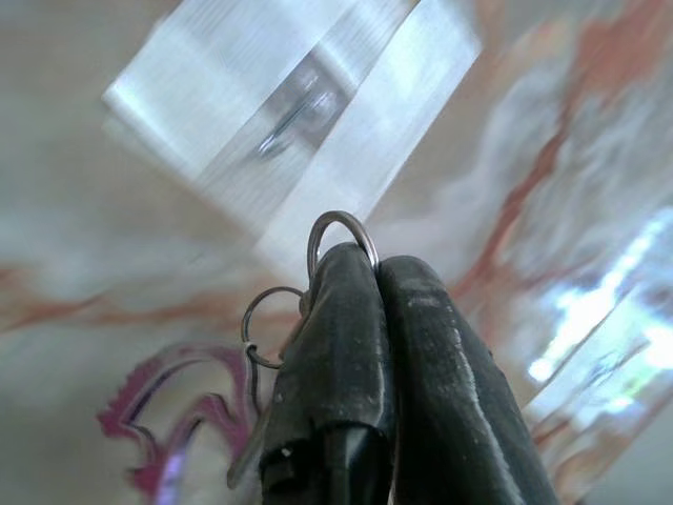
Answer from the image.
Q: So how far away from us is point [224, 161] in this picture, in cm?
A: 12.4 centimetres
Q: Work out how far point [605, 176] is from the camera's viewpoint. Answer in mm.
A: 214 millimetres
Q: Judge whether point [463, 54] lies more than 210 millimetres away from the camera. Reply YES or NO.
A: NO
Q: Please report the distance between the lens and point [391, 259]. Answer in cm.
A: 9.5 centimetres
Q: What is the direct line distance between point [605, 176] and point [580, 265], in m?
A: 0.055 metres
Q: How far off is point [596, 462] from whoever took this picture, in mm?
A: 433 millimetres
